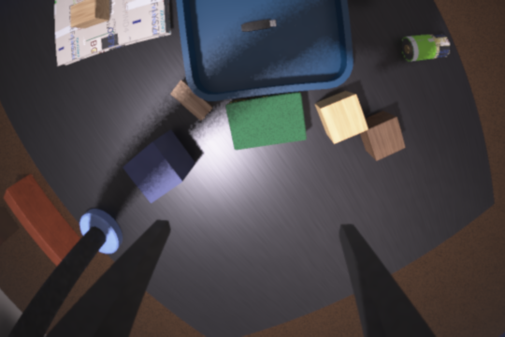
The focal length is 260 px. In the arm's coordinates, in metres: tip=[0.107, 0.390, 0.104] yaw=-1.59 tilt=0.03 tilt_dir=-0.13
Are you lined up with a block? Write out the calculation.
Block: at (341, 116)
Spot straight below the gripper: (264, 132)
Gap right in the picture ≈ 0.089 m
Gap up in the picture ≈ 0.026 m
Picture right, in the arm's axes = (cos(yaw), sin(yaw)) = (cos(-1.59), sin(-1.59)) = (-0.019, -1.000)
Picture up, in the arm's axes = (-sin(yaw), cos(yaw)) = (1.000, -0.019)
Move = gap right · picture right + gap up · picture up = 0.089 · (-0.019, -1.000) + 0.026 · (1.000, -0.019) = (0.024, -0.089) m
Goal = tip + move = (0.107, 0.390) + (0.024, -0.089) = (0.131, 0.301) m
Length of the move = √(0.024² + (-0.089)²) = 0.092 m
Lined up (within 0.02 m)? 0.092 ≥ 0.02, so no
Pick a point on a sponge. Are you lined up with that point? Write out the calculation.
Sponge: at (266, 120)
Spot straight below the gripper: (264, 132)
Gap right in the picture ≈ 0.003 m
Gap up in the picture ≈ 0.016 m
Picture right, in the arm's axes = (cos(yaw), sin(yaw)) = (cos(-1.59), sin(-1.59)) = (-0.019, -1.000)
Picture up, in the arm's axes = (-sin(yaw), cos(yaw)) = (1.000, -0.019)
Move = gap right · picture right + gap up · picture up = 0.003 · (-0.019, -1.000) + 0.016 · (1.000, -0.019) = (0.016, -0.003) m
Goal = tip + move = (0.107, 0.390) + (0.016, -0.003) = (0.123, 0.387) m
Length of the move = √(0.016² + (-0.003)²) = 0.016 m
Lined up (within 0.02 m)? 0.016 < 0.02, so yes
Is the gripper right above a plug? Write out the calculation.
Plug: at (257, 25)
Spot straight below the gripper: (264, 132)
Gap right in the picture ≈ -0.011 m
Gap up in the picture ≈ 0.131 m
Picture right, in the arm's axes = (cos(yaw), sin(yaw)) = (cos(-1.59), sin(-1.59)) = (-0.019, -1.000)
Picture up, in the arm's axes = (-sin(yaw), cos(yaw)) = (1.000, -0.019)
Move = gap right · picture right + gap up · picture up = -0.011 · (-0.019, -1.000) + 0.131 · (1.000, -0.019) = (0.131, 0.009) m
Goal = tip + move = (0.107, 0.390) + (0.131, 0.009) = (0.238, 0.399) m
Length of the move = √(0.131² + 0.009²) = 0.131 m
Lined up (within 0.02 m)? 0.131 ≥ 0.02, so no
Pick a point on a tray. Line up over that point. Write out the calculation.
Tray: at (264, 53)
Spot straight below the gripper: (264, 132)
Gap right in the picture ≈ -0.003 m
Gap up in the picture ≈ 0.095 m
Picture right, in the arm's axes = (cos(yaw), sin(yaw)) = (cos(-1.59), sin(-1.59)) = (-0.019, -1.000)
Picture up, in the arm's axes = (-sin(yaw), cos(yaw)) = (1.000, -0.019)
Move = gap right · picture right + gap up · picture up = -0.003 · (-0.019, -1.000) + 0.095 · (1.000, -0.019) = (0.095, 0.001) m
Goal = tip + move = (0.107, 0.390) + (0.095, 0.001) = (0.202, 0.391) m
Length of the move = √(0.095² + 0.001²) = 0.095 m
Lined up already (within 0.02 m)? 0.095 ≥ 0.02, so no
